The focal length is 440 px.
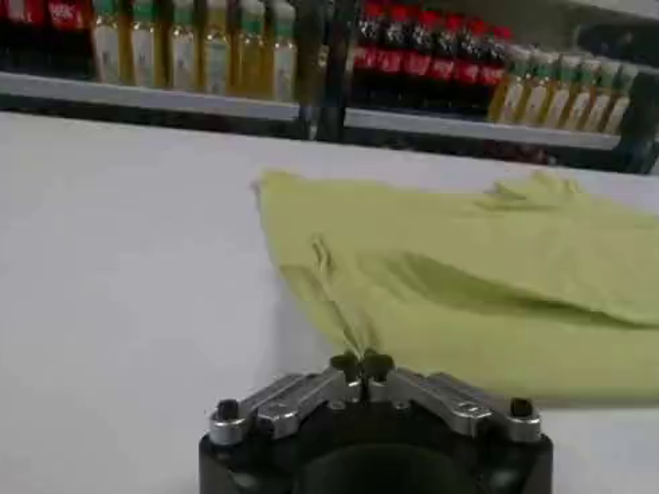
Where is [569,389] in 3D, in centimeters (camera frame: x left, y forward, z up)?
(-13.4, 24.4, -8.0)

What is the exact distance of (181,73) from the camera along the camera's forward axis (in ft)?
3.151

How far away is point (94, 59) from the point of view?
2.997ft

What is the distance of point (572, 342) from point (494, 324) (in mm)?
52

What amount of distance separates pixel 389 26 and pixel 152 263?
3.135 feet

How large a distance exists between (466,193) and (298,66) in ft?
2.220

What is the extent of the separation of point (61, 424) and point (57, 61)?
3.149 ft

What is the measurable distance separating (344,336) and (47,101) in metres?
1.145

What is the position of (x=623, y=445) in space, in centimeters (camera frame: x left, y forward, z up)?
(-14.8, 21.8, -10.0)

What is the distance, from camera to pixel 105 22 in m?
0.885

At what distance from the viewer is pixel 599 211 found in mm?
517

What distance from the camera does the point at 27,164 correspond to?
0.385 m

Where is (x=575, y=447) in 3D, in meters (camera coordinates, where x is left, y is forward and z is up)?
(-0.120, 0.212, -0.098)

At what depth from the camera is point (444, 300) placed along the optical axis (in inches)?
12.14

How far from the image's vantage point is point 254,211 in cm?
37.9

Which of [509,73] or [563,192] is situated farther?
[509,73]

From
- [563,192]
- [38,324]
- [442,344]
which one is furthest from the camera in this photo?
[563,192]

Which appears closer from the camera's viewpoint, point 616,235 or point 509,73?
point 616,235

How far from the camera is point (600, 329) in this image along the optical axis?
306 millimetres

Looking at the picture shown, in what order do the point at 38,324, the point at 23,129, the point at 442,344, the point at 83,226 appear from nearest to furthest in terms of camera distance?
the point at 38,324 < the point at 442,344 < the point at 83,226 < the point at 23,129

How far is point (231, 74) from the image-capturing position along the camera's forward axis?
998 mm

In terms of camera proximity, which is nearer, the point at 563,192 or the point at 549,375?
the point at 549,375

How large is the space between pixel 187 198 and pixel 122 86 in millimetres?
693
